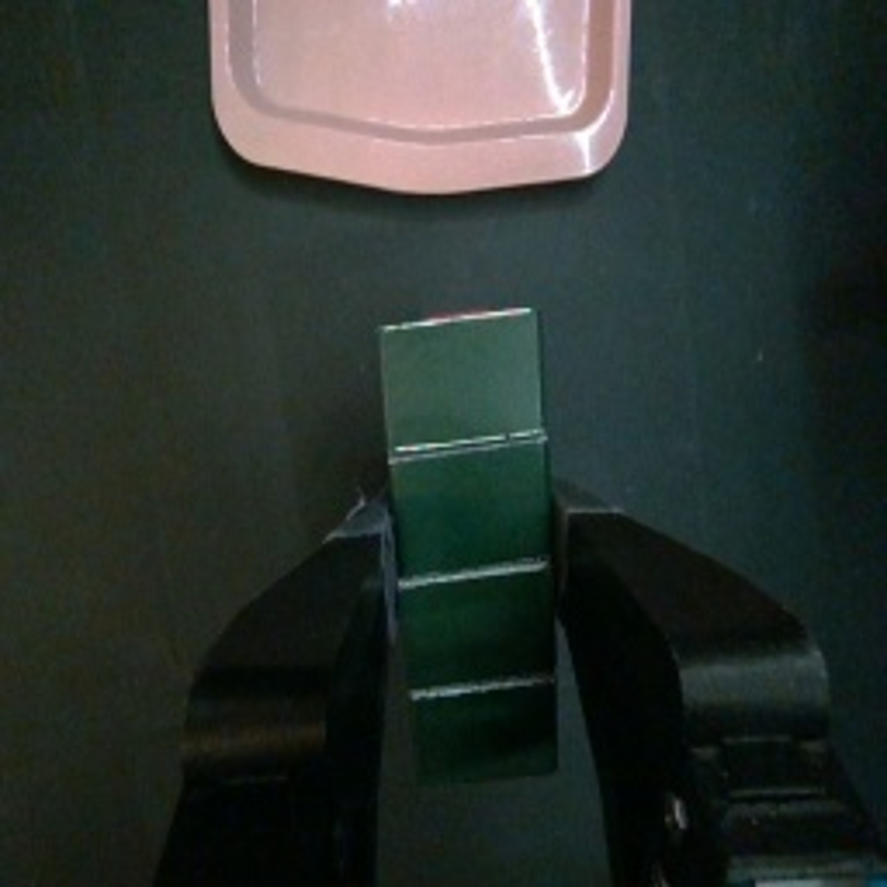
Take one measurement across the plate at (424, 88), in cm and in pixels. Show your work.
Real span ≈ 15.1 cm
Edges: (213, 97), (628, 97)
Span in the image = 628 - 213 = 415 px
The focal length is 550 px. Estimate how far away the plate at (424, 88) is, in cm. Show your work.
Depth = focal length * real span / span in the image = 550 * 15.1 / 415 = 20.0 cm
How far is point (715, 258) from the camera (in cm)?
21.2
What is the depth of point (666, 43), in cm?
20.9
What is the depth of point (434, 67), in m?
0.199
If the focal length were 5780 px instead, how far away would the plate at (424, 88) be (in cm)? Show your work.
Depth = focal length * real span / span in the image = 5780 * 15.1 / 415 = 210.3 cm
